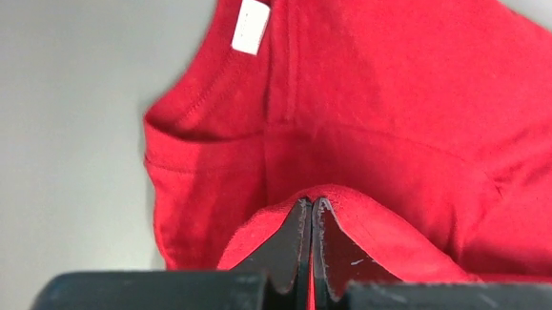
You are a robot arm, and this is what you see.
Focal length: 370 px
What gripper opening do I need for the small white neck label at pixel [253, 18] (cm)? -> It's about 1.5 cm across.
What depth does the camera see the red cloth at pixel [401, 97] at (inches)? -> The depth is 9.9 in.
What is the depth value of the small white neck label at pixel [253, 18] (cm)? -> Its depth is about 19.0 cm.
